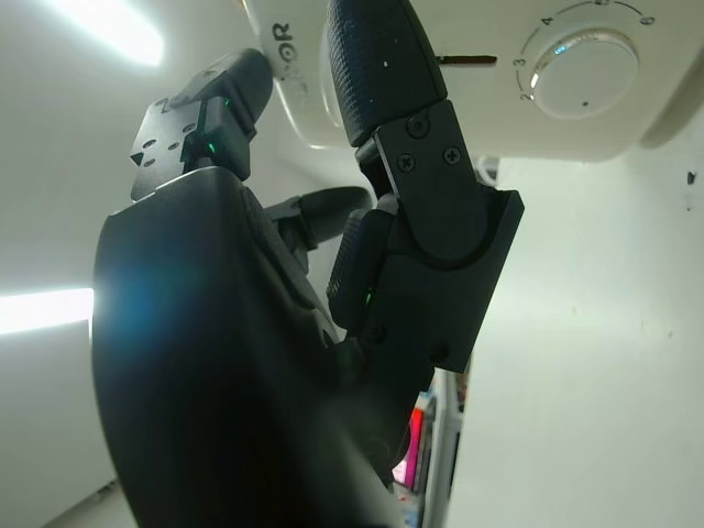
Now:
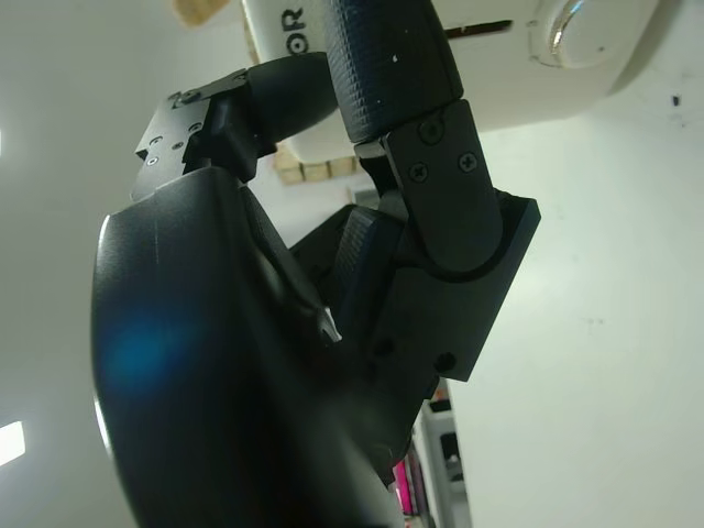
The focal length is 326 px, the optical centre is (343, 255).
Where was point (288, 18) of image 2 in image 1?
[278, 30]
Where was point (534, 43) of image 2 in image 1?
[522, 82]
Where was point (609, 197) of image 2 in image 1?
[615, 259]
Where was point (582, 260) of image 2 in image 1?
[579, 314]
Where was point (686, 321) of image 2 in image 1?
[624, 414]
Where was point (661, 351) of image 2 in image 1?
[599, 432]
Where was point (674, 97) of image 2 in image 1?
[691, 174]
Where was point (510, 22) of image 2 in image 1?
[495, 58]
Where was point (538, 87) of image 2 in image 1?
[535, 126]
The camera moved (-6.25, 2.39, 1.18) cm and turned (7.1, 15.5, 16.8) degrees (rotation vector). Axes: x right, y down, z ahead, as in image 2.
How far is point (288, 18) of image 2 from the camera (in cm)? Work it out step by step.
Match in image 1: (278, 30)
Lens distortion: small
Without the rotation = (278, 30) rotated by (-7.1, -15.5, -16.8) degrees = (126, 104)
Parallax in x = 126 - 288 = -162 px
Pixels from centre = 126 - 343 = -217 px
Depth = (focal length * move right - pixels from centre * move ahead) / parallax = (326 * (-6.25) - (-217) * 1.18) / (-162) = (-2037.5 - (-256.06)) / (-162) = -1781.44 / (-162) = 11.0 cm
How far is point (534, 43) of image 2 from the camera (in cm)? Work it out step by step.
Match in image 1: (522, 82)
Lens distortion: small
Without the rotation = (522, 82) rotated by (-7.1, -15.5, -16.8) degrees = (372, 116)
Parallax in x = 372 - 534 = -162 px
Pixels from centre = 372 - 343 = 29 px
Depth = (focal length * move right - pixels from centre * move ahead) / parallax = (326 * (-6.25) - 29 * 1.18) / (-162) = (-2037.5 - 34.22) / (-162) = -2071.72 / (-162) = 12.8 cm
